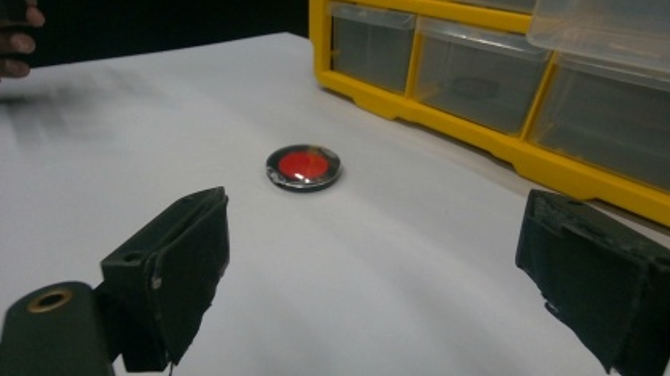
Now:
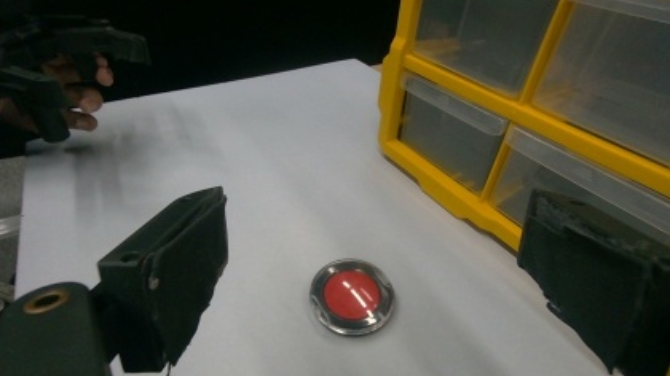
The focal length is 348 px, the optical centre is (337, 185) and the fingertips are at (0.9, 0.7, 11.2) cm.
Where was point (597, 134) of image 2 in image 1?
[480, 5]
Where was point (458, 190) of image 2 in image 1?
[387, 95]
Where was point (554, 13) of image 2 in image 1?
out of view
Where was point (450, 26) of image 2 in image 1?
out of view
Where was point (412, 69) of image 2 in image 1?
out of view
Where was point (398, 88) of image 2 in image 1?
[325, 17]
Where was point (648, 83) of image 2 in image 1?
out of view
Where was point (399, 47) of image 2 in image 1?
out of view
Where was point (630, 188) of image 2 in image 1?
[507, 37]
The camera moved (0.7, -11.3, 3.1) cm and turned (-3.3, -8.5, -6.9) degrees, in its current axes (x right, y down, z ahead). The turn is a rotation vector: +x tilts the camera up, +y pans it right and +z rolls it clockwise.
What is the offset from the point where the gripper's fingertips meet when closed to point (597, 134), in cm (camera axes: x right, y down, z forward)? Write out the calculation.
In image 1: (480, 5)
Lens distortion: small
Without the rotation = (480, 5) rotated by (3.3, 8.5, 6.9) degrees = (576, -14)
Parallax in y = -14 − 134 = -148 px
Pixels from centre = -14 − 185 = -199 px
Depth = (focal length × move down − pixels from centre × move ahead) ÷ parallax = (348 × (-11.3) − (-199) × 3.1) ÷ (-148) = (-3932.4 − (-616.9)) ÷ (-148) = -3315.5 ÷ (-148) = 22.4 cm
Right of the camera ≈ 16.9 cm
Down from the camera ≈ -3.3 cm
Offset = (right, down, depth) − fingertips = (16.9, -3.3, 22.4) − (0.9, 0.7, 11.2) = (16.0, -4.0, 11.2) cm
If I closed now, would that point be between the fingertips? no
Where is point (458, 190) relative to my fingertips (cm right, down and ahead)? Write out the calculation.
In image 1: (387, 95)
Lens distortion: small
Without the rotation = (387, 95) rotated by (3.3, 8.5, 6.9) degrees = (455, 80)
Parallax in y = 80 − 190 = -110 px
Pixels from centre = 80 − 185 = -105 px
Depth = (focal length × move down − pixels from centre × move ahead) ÷ parallax = (348 × (-11.3) − (-105) × 3.1) ÷ (-110) = (-3932.4 − (-325.5)) ÷ (-110) = -3606.9 ÷ (-110) = 32.8 cm
Right of the camera = (x − centre x) × depth ÷ focal length = (458 − 337) × 32.8 ÷ 348 = 11.4 cm
Down from the camera = (y − centre y) × depth ÷ focal length = (190 − 185) × 32.8 ÷ 348 = 0.5 cm
Offset = (right, down, depth) − fingertips = (11.4, 0.5, 32.8) − (0.9, 0.7, 11.2) = (10.5, -0.2, 21.6) cm
If I closed now, would that point be between the fingertips? no
